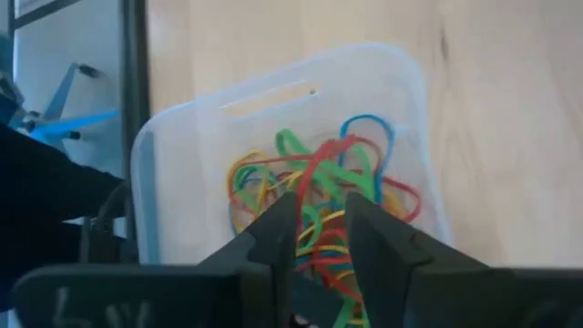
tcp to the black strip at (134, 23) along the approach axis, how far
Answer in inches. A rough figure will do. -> About 8 in.
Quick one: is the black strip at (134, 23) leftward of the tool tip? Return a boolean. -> True
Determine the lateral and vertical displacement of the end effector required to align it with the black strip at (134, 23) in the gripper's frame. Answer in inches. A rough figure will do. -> 6 in left, 3 in up.
